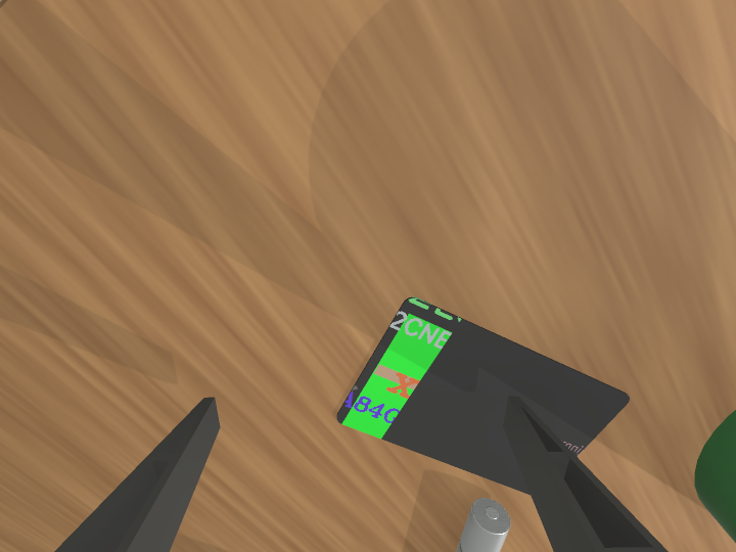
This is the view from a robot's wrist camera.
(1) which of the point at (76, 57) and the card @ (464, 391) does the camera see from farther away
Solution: the card @ (464, 391)
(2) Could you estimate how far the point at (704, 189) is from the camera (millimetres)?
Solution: 105 mm
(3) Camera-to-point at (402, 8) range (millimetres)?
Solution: 89 mm
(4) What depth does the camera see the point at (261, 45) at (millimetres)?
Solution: 92 mm
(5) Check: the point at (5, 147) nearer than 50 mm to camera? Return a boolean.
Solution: false
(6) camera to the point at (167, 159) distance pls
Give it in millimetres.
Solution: 102 mm
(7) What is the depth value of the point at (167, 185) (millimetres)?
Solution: 104 mm
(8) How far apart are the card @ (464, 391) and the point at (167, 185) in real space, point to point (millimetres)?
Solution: 109 mm
